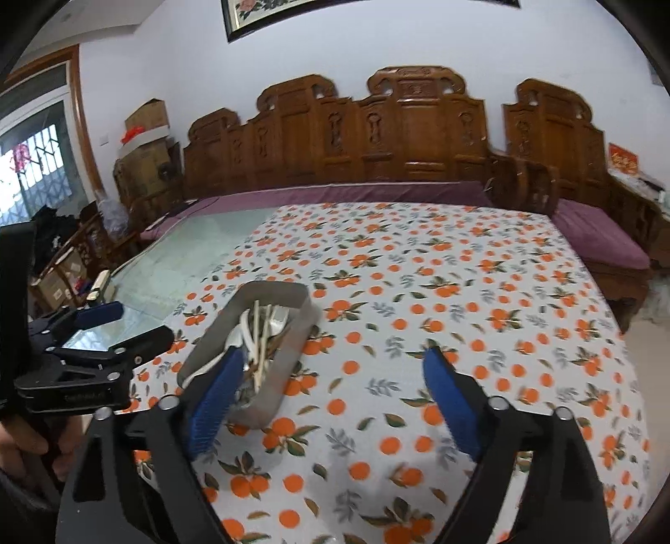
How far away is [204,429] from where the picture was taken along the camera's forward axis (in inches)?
2.87

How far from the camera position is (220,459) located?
0.223m

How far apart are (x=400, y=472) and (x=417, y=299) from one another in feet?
0.850

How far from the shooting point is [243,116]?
1.414 meters

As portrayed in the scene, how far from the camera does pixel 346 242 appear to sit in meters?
0.564

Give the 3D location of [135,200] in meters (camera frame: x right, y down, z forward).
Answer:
(-1.406, -0.581, 1.360)

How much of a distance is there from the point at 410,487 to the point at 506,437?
0.648 feet

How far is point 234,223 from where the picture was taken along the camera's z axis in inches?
31.77

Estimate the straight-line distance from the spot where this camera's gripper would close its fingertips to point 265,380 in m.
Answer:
0.159

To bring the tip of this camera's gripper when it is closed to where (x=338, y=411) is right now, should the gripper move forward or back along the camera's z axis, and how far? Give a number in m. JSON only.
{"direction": "forward", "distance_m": 0.135}

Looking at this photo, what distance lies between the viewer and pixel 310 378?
30.6 cm

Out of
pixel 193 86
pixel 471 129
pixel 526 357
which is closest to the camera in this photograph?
pixel 526 357

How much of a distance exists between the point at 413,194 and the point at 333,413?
1.029 metres

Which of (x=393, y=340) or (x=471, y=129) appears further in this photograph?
(x=471, y=129)

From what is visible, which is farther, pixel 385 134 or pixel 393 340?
pixel 385 134

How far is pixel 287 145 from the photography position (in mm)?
1379

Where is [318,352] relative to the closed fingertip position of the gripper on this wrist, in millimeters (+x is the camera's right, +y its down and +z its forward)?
(-21, 58, 209)

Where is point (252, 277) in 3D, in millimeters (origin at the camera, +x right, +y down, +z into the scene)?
(-163, -10, 505)

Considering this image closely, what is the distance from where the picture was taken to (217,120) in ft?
4.737

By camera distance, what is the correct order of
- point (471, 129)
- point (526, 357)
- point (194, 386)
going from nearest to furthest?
point (194, 386) → point (526, 357) → point (471, 129)

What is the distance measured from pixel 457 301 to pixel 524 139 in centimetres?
122.2

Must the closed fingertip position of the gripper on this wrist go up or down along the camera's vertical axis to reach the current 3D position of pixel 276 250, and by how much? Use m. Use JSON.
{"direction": "up", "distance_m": 0.111}

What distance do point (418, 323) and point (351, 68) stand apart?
142.3 cm

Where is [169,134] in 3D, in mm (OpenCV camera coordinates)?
(-1403, -1270, 1603)

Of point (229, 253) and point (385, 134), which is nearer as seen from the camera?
point (229, 253)

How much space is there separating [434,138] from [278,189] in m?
0.923

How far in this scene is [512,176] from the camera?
658mm
